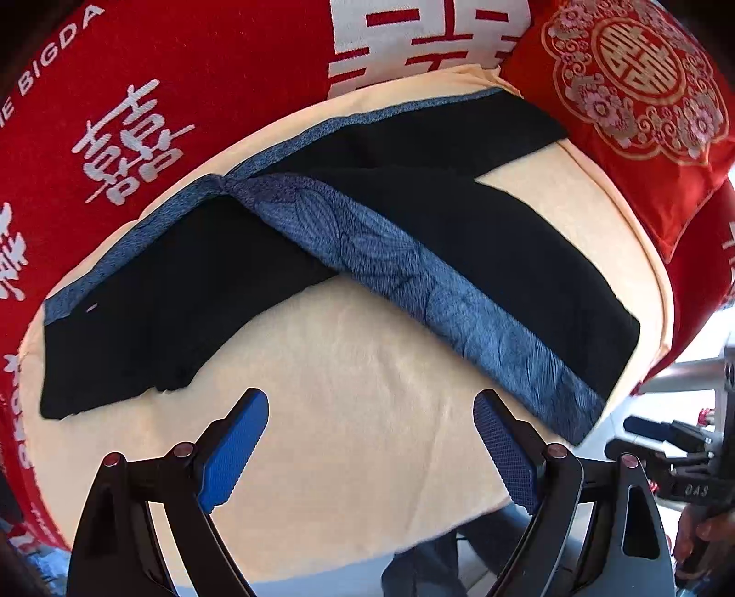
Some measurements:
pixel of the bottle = Not in frame.
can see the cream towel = YES.
